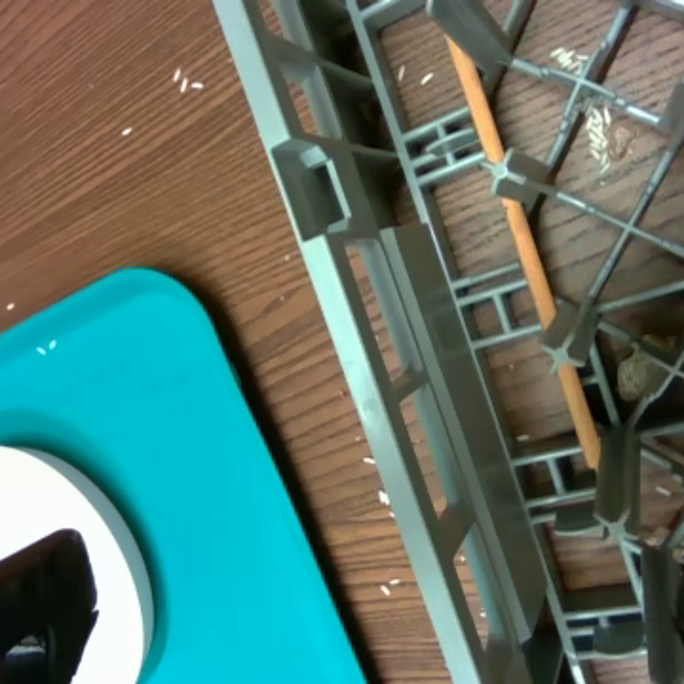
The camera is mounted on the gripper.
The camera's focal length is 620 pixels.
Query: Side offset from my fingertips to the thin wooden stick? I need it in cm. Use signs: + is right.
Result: +3.0
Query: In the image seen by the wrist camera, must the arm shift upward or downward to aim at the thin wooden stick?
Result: up
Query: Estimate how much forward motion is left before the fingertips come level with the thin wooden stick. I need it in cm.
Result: 17.9
